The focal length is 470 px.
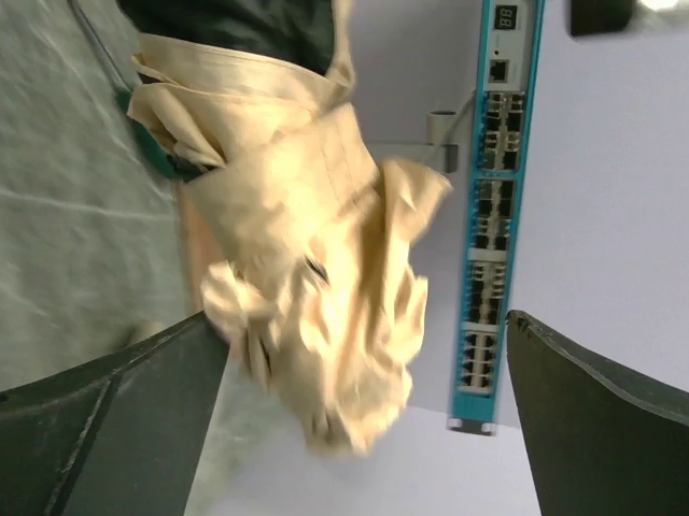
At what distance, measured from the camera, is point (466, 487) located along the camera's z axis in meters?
0.635

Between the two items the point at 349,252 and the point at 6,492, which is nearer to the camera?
the point at 6,492

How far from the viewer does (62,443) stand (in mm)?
76

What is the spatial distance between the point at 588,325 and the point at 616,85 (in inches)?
12.97

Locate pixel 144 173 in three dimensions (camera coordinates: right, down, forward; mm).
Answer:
(-178, -76, 433)

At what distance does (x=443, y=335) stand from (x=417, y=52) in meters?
0.424

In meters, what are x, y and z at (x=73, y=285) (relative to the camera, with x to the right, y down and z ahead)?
(-0.210, 0.021, 0.381)

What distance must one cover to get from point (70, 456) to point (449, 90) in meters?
0.640

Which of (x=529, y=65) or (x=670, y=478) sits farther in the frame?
(x=529, y=65)

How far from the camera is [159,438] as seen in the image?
106mm

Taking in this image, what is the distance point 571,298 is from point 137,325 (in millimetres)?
556

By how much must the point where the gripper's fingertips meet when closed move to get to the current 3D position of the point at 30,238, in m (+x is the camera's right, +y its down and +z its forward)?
(-0.225, -0.032, 0.194)

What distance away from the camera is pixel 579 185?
59.8 centimetres

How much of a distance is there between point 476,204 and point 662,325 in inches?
17.24

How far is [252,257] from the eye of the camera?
130mm

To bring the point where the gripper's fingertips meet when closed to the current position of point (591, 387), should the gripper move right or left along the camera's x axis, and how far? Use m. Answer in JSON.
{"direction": "right", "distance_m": 0.038}

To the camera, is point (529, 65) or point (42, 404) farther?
point (529, 65)

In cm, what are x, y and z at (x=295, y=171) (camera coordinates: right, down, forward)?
(-1.4, -2.5, 13.4)

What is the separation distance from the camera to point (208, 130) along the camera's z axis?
0.121m

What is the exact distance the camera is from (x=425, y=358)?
76.1 centimetres

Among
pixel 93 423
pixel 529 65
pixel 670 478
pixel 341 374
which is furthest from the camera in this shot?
pixel 529 65

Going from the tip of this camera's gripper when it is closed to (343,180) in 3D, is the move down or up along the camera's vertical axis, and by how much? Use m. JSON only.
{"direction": "up", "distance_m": 0.043}

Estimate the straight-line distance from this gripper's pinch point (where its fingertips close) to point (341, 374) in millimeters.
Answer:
21

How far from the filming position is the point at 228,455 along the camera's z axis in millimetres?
634

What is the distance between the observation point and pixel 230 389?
0.620 metres

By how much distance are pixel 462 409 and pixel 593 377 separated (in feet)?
1.228

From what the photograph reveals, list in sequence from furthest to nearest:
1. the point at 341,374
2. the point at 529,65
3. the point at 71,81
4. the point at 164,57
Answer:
the point at 71,81, the point at 529,65, the point at 341,374, the point at 164,57
